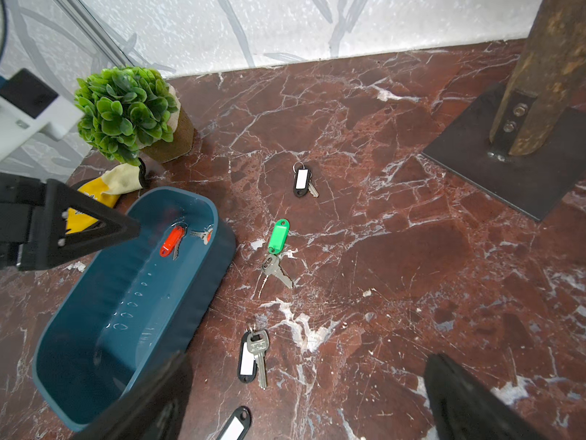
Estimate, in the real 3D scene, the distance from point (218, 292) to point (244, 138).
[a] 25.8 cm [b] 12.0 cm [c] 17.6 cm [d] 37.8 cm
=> [a] 25.8 cm
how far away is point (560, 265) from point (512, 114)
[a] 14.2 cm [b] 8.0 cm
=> [a] 14.2 cm
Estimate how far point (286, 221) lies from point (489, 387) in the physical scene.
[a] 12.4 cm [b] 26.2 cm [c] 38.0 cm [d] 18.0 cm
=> [b] 26.2 cm
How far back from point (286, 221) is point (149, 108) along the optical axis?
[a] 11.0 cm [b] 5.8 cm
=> [b] 5.8 cm
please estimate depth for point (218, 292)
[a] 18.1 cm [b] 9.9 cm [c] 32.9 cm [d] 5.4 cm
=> [c] 32.9 cm
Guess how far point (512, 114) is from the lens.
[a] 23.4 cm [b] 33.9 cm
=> [a] 23.4 cm
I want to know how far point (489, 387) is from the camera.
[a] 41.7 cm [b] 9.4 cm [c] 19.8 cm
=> [c] 19.8 cm
